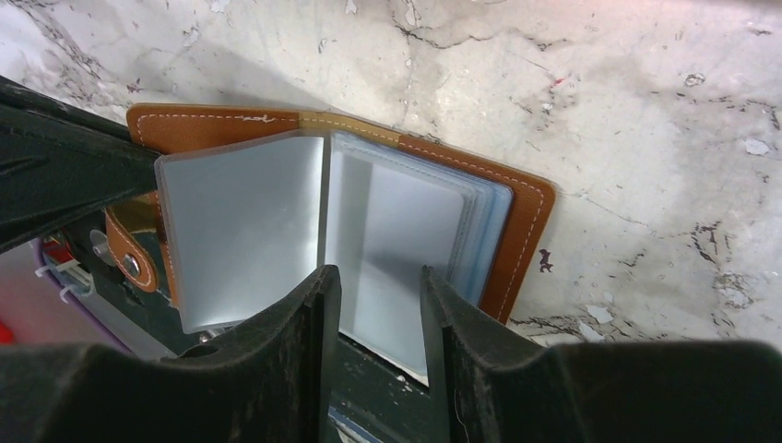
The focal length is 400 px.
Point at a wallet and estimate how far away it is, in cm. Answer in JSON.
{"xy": [297, 189], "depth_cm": 16.0}
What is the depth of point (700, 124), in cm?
10.5
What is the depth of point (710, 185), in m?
0.110
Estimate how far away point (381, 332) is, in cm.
17.7
